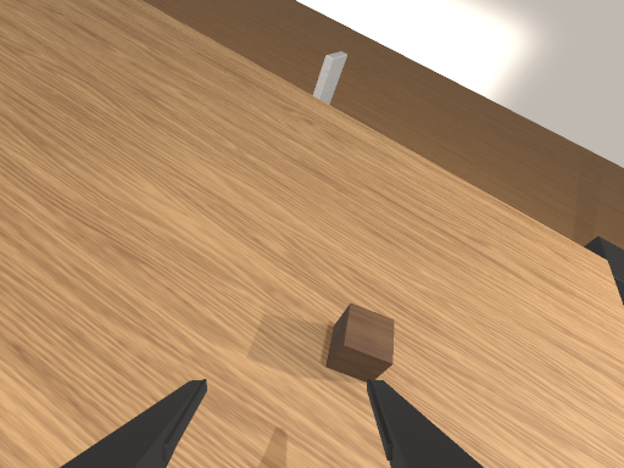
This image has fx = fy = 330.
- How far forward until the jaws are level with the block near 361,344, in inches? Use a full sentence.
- Ignoring sideways offset, the block near 361,344 is ahead of the fingertips along the gripper's axis by 3.3 in.
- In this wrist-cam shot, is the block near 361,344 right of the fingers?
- yes
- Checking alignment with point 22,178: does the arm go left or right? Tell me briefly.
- Relative to my fingers, point 22,178 is on my left.
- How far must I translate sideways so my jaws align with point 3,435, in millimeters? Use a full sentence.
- I need to move sideways to line up with point 3,435, and the move is 139 mm to the left.
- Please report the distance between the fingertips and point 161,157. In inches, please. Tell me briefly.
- Point 161,157 is located 11.2 in from the end effector's fingertips.
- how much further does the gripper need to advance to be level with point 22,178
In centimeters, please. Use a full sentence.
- Point 22,178 lies ahead of the gripper tips, along the gripper axis, by 14.3 cm.
